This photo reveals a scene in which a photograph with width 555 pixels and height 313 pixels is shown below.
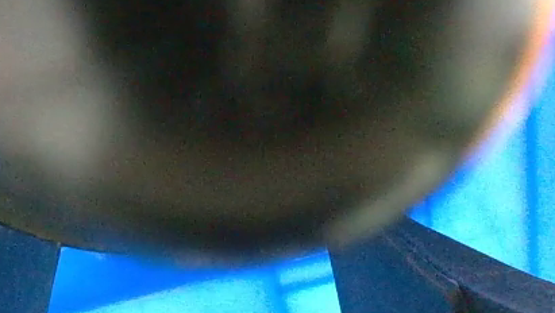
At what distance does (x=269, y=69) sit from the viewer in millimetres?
65

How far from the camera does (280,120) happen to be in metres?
0.067

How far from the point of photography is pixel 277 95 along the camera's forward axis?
6.6 centimetres

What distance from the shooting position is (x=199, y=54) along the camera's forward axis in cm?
6.3

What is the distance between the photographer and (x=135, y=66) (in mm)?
62

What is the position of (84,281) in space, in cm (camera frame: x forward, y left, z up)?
(18.2, 6.2, -4.0)

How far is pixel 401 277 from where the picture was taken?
0.325ft

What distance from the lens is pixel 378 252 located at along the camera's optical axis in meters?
0.110

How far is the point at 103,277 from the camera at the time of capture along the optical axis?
184 millimetres

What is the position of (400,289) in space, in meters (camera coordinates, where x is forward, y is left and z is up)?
(0.100, -0.019, -0.021)

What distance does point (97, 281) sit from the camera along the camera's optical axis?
7.23 inches

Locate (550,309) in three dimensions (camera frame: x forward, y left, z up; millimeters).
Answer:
(73, -31, -17)
